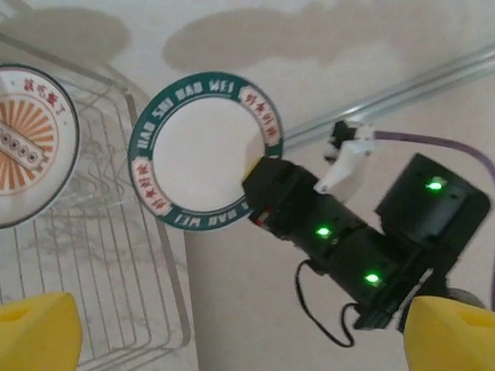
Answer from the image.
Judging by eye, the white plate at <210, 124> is 51.0 centimeters from the camera.
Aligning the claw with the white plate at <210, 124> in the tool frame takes 4.0 centimeters left and 12.5 centimeters down.
